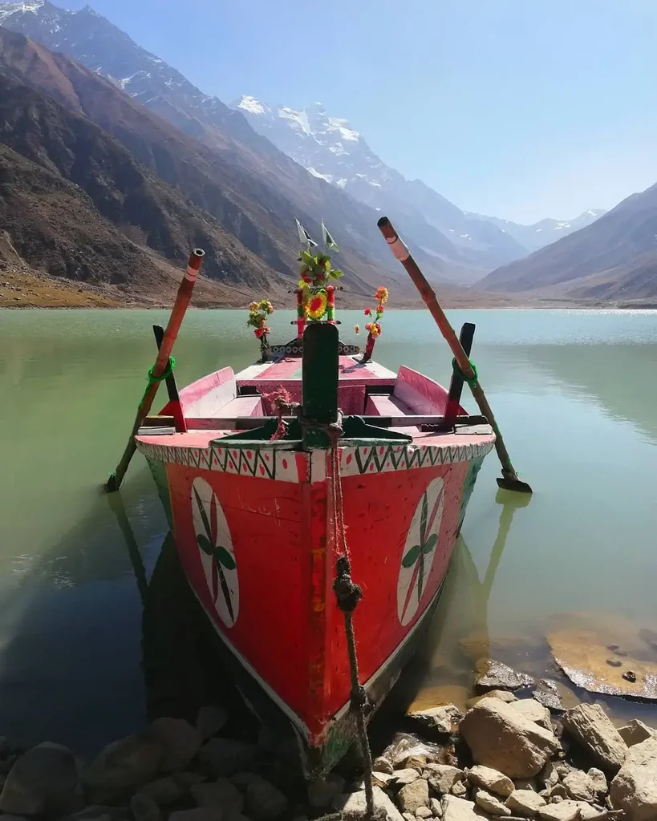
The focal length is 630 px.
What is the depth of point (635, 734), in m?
4.363
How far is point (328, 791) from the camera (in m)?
4.027
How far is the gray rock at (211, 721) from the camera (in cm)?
461.7
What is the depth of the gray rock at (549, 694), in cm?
509.8
